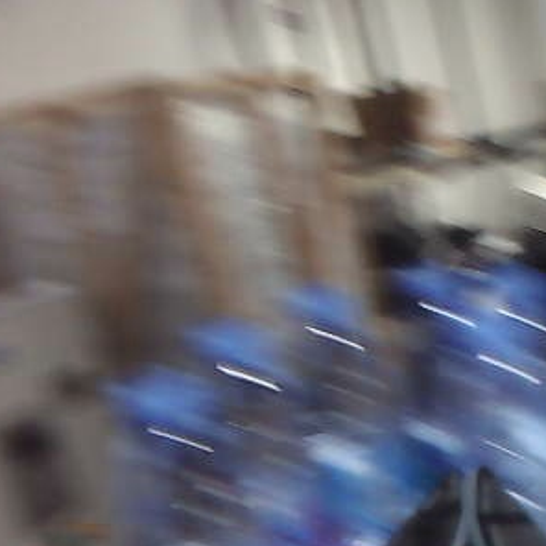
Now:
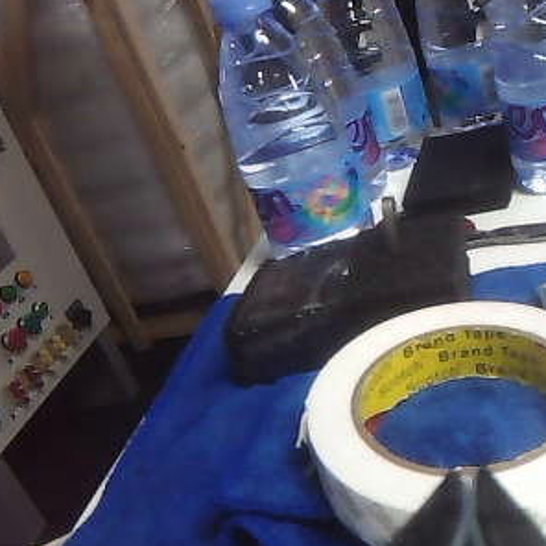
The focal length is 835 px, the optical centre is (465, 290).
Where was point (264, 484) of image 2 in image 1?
out of view
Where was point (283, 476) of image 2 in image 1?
out of view
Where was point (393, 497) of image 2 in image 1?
out of view
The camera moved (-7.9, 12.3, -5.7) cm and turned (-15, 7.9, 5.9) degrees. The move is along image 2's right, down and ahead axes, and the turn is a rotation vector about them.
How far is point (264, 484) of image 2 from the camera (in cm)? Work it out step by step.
Same point in image 1: out of view, so can't triangulate
Depth by eye: about 31.9 cm
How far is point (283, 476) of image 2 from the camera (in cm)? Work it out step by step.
Same point in image 1: out of view, so can't triangulate
Depth by eye: about 32.0 cm
